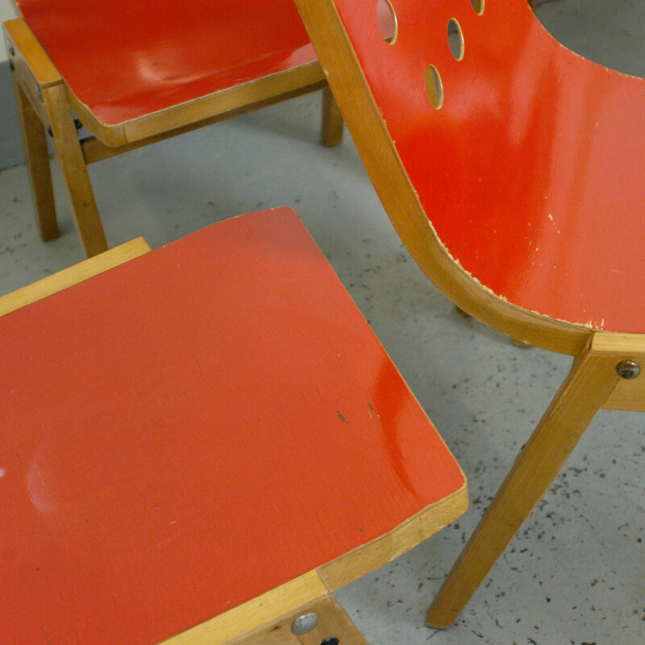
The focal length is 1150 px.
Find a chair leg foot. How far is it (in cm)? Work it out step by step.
Position in the image: (526, 480)
Endpoints: (434, 625), (606, 356)
Apparent size = sqrt((606 - 434)**2 + (625 - 356)**2) = 319 px
Real size ~ 36.0 cm
Distance = focal length * real size / apparent size = 1150 * 36.0 / 319 = 129.8 cm
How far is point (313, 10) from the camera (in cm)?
104.7
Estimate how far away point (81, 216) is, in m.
1.71
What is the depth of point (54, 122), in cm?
160.9
